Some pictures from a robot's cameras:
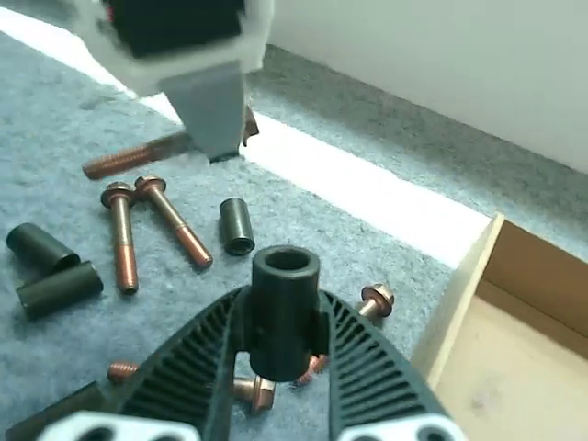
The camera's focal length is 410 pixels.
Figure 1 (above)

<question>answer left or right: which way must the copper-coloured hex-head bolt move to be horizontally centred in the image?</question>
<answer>right</answer>
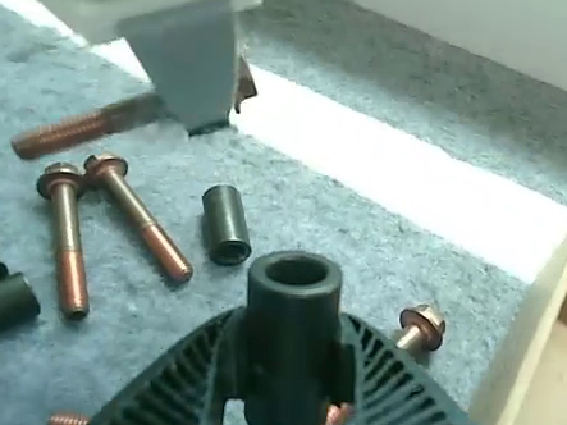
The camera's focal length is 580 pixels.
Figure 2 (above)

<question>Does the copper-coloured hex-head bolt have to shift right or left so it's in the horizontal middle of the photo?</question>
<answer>right</answer>
